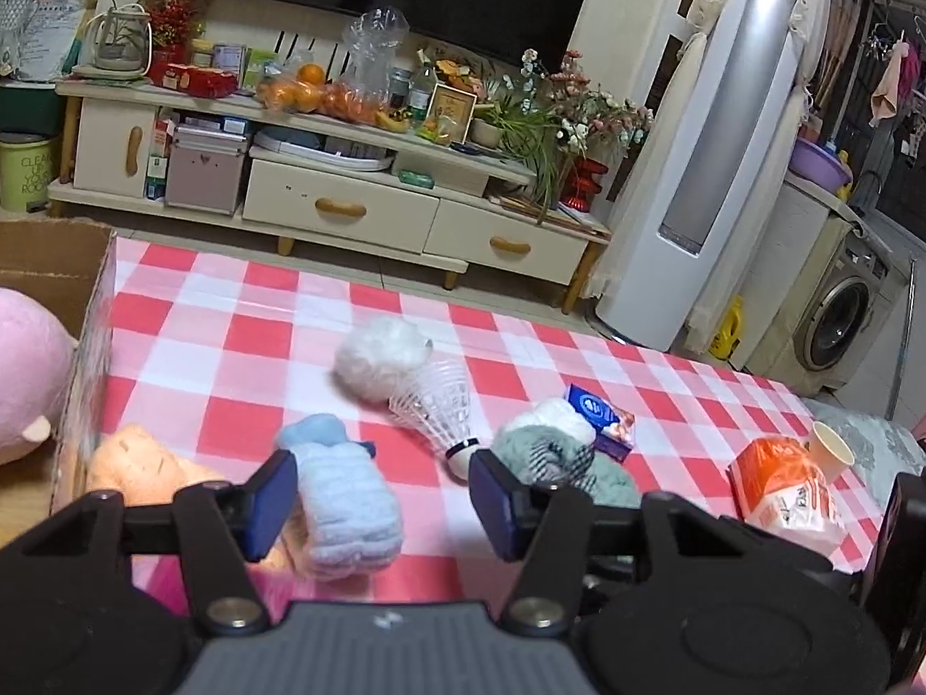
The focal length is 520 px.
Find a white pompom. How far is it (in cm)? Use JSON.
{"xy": [383, 350], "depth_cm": 34.7}
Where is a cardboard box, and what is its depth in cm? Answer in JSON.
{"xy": [12, 260], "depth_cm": 25.9}
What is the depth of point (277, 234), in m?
1.330
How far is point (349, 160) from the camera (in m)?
1.266
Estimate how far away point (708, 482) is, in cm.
39.1
